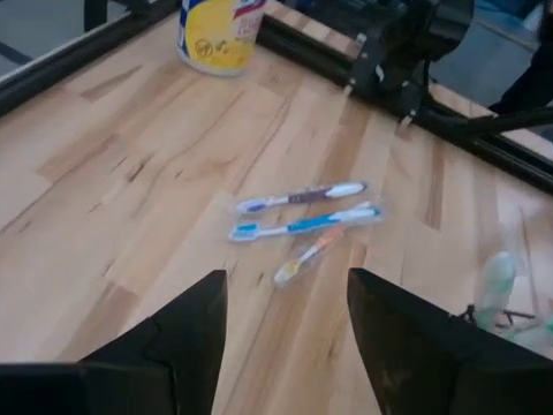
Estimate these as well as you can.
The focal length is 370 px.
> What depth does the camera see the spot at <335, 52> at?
~648 millimeters.
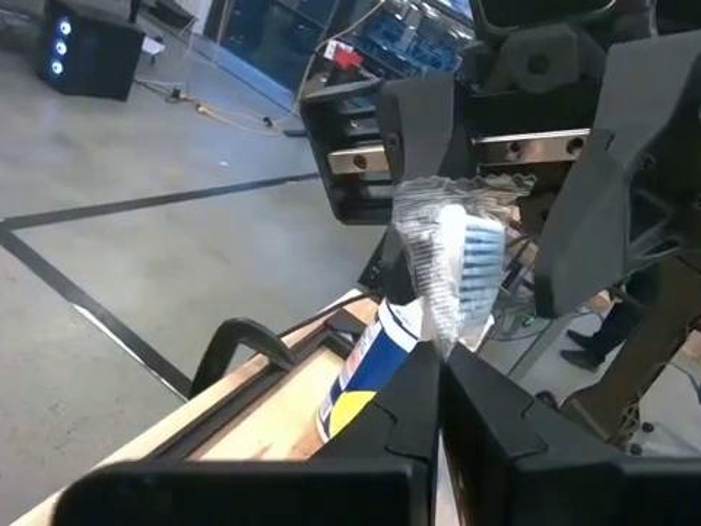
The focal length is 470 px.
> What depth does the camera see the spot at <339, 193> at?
~205 millimeters.
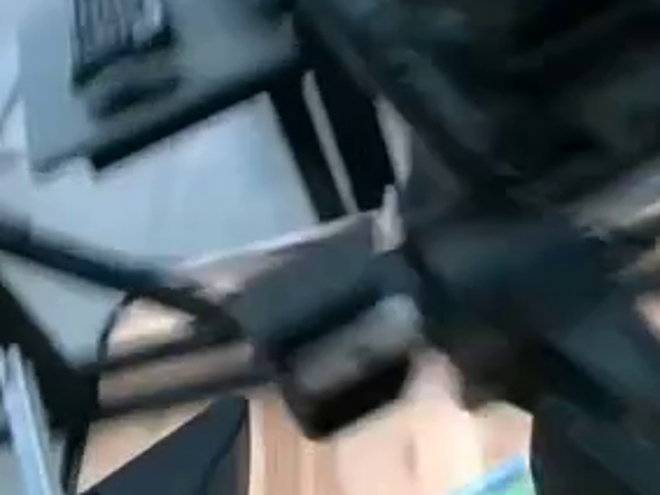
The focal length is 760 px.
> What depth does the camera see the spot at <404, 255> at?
~152 millimeters.
